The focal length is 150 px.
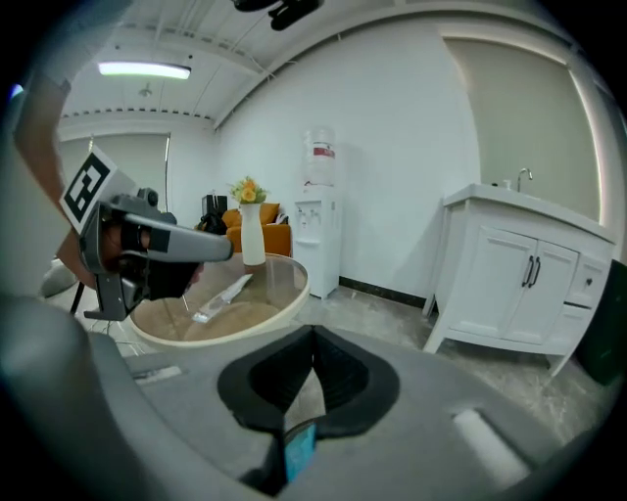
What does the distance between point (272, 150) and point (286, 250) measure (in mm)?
1280

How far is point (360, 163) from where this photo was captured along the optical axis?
1.039 metres

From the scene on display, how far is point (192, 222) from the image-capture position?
101.12 inches

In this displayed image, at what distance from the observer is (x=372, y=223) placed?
108.3cm

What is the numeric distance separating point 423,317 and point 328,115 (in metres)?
1.851

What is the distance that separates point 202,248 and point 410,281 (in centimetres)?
120.3

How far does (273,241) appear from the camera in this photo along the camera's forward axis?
1.491 metres

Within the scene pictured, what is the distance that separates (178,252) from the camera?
97 mm

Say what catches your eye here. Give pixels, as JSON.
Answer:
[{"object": "wrapper", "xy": [220, 297]}]

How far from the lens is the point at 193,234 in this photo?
0.347 feet

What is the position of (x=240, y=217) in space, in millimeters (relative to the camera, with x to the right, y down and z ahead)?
(-1100, -490, 2015)

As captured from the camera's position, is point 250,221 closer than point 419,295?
Yes

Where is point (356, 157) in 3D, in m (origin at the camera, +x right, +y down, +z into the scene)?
(0.329, -0.754, 1.044)

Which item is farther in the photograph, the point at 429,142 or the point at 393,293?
the point at 393,293

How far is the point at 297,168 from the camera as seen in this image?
4.672 feet

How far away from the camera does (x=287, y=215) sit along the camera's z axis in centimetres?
163.3

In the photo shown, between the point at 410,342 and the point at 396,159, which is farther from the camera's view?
the point at 396,159

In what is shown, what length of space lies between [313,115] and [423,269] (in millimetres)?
1709
